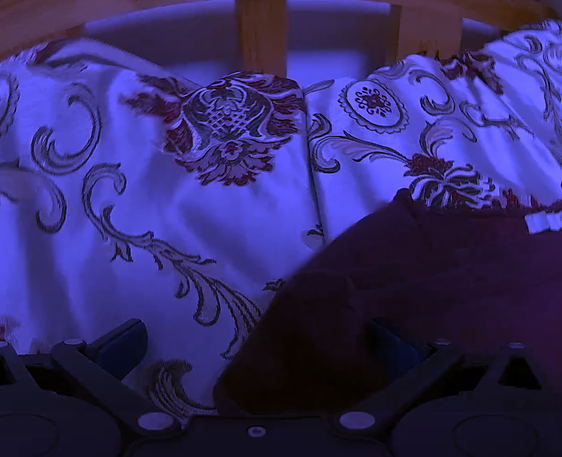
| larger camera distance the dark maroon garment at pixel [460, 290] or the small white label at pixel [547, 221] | small white label |
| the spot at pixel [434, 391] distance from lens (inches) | 2.9 |
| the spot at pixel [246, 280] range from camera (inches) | 7.2 |
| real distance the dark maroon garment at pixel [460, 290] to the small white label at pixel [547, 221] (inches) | 4.1 |
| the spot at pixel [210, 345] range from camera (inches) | 6.0 |
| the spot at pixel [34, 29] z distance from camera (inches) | 7.8 |
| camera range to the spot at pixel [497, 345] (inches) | 5.9 |
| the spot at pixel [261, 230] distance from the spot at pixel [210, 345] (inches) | 3.1 |
